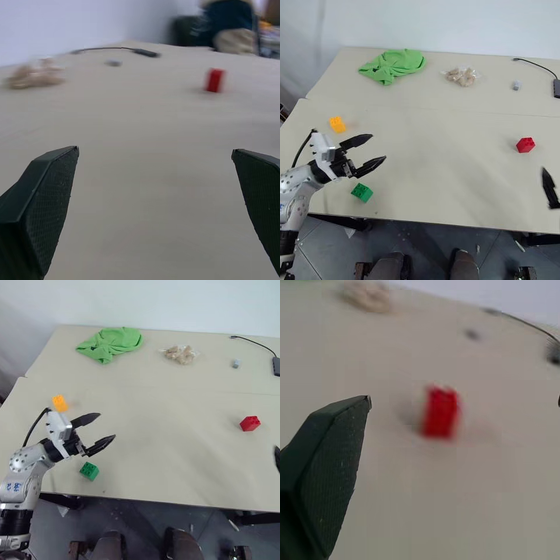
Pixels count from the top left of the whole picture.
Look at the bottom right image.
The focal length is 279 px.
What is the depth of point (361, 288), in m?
0.500
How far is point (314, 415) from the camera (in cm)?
7.5
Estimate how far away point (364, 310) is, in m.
0.519
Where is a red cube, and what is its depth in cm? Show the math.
Position in the image: (440, 411)
Endpoints: (424, 410), (459, 416)
Size in pixels = sqrt((459 - 424)^2 + (416 - 410)^2) = 36 px
Actual size ≈ 3.3 cm
Distance = focal length * actual size / size in pixels = 279 * 3.3 / 36 = 25.6 cm
